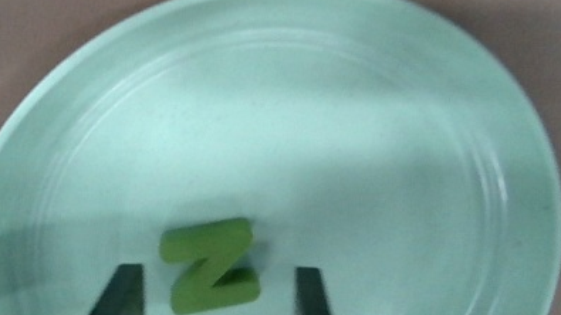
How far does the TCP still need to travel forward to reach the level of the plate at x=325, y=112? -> 2.4 centimetres
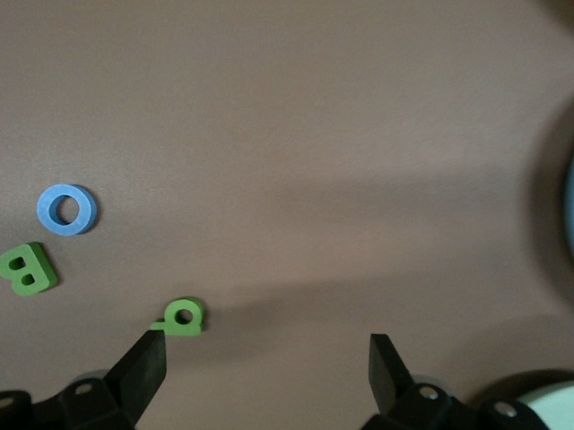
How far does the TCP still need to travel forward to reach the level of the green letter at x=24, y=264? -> 6.1 centimetres
